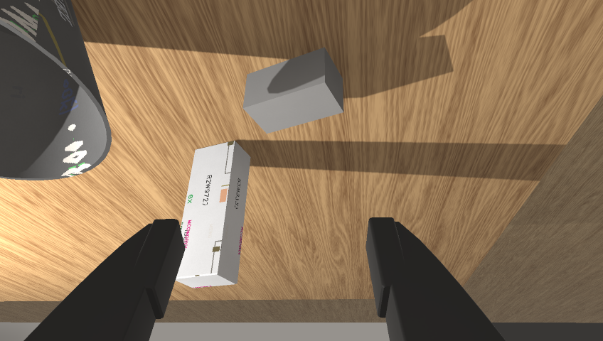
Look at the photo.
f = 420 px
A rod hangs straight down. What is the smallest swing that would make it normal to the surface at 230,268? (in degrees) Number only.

90

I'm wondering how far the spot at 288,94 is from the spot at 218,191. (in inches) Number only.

4

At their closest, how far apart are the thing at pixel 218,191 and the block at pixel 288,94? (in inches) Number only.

2

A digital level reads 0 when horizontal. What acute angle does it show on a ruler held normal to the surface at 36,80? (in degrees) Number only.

27

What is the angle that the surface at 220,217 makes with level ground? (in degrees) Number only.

89

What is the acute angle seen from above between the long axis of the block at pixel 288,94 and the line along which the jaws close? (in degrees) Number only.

26

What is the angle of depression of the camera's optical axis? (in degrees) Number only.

31

